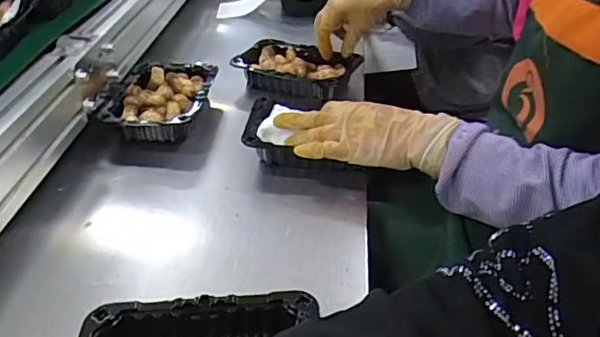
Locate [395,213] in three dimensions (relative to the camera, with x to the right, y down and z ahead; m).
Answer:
(0.117, 0.056, 0.651)

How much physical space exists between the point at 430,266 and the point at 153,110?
1.352 feet

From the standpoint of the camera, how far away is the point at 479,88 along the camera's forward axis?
1.048 m

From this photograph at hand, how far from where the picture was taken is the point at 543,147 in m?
0.525

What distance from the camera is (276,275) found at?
52.2 centimetres

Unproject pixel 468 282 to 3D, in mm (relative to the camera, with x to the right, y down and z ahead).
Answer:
(99, 66, 310)

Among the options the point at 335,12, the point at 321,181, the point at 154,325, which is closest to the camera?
the point at 154,325

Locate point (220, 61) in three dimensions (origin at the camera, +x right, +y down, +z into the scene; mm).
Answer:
(-170, -228, 1130)

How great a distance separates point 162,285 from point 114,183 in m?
0.185

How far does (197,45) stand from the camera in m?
1.102

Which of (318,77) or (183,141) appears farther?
(318,77)

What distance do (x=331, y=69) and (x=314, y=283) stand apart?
1.367 ft

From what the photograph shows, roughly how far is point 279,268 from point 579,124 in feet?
1.072

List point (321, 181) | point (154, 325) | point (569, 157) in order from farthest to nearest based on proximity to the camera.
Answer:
1. point (321, 181)
2. point (569, 157)
3. point (154, 325)

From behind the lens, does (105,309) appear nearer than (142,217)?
Yes

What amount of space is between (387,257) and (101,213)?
332mm

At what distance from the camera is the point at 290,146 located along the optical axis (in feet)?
2.094

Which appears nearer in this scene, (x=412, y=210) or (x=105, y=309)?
(x=105, y=309)

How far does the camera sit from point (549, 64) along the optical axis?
0.531 metres

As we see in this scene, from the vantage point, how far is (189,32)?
42.45 inches

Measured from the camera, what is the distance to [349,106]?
63.3 cm

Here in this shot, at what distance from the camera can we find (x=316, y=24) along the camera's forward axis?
2.730ft

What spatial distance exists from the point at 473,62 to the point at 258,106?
0.540 m
